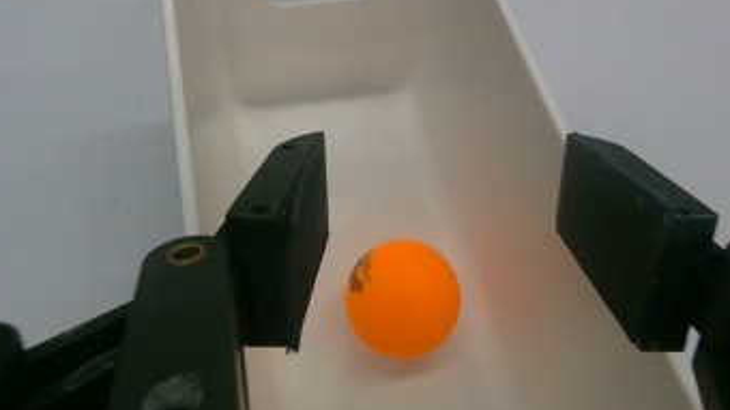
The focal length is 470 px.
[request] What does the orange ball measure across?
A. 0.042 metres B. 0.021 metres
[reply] A
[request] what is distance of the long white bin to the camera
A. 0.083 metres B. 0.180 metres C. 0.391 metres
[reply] B
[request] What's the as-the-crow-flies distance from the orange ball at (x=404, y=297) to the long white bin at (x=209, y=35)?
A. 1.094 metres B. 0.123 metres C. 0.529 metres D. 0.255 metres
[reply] B
